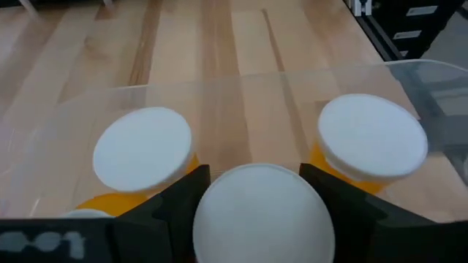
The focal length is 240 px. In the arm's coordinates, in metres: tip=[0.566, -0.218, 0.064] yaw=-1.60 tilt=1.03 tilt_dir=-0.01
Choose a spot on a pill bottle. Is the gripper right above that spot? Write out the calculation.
Pill bottle: at (264, 212)
Spot straight below the gripper: (254, 218)
Error right in the picture ≈ 0.000 m
Error up in the picture ≈ -0.029 m, after correcting for the viewing angle (in raw pixels, the point is above the landing spot)
Picture right, in the arm's axes = (cos(yaw), sin(yaw)) = (cos(-1.60), sin(-1.60)) = (-0.029, -1.000)
Picture up, in the arm's axes = (-sin(yaw), cos(yaw)) = (1.000, -0.029)
Move = error right × picture right + error up × picture up = 0.000 × (-0.029, -1.000) + (-0.029) × (1.000, -0.029) = (-0.029, 0.001) m
Goal = tip + move = (0.566, -0.218) + (-0.029, 0.001) = (0.537, -0.217) m
Distance to move = √((-0.029)² + 0.001²) = 0.029 m
Lined up (within 0.02 m)? 0.029 ≥ 0.02, so no
